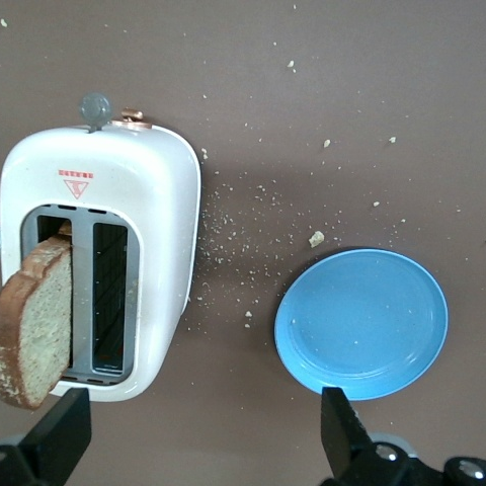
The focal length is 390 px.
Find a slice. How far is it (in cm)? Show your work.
Pixel: (31, 326)
Opposite edges: (25, 408), (35, 246)
Apparent size = sqrt((35 - 25)^2 + (408 - 246)^2) = 162 px
True size: about 10.8 cm
Distance from the camera = focal length * true size / apparent size = 390 * 10.8 / 162 = 26.0 cm
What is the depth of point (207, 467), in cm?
56.2
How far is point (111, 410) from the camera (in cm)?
53.5
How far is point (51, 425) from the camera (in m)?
0.121
